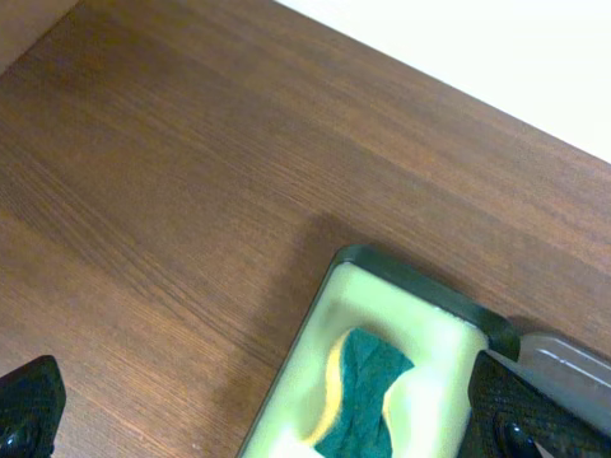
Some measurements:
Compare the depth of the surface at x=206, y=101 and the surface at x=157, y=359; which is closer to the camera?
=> surface at x=157, y=359
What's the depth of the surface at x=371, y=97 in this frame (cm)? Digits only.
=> 53.1
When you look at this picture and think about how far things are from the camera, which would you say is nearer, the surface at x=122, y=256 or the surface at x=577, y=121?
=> surface at x=122, y=256
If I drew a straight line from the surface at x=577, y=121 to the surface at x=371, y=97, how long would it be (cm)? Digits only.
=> 24.4
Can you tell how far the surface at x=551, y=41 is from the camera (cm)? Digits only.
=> 45.6
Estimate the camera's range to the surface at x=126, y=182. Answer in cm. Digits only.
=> 43.8
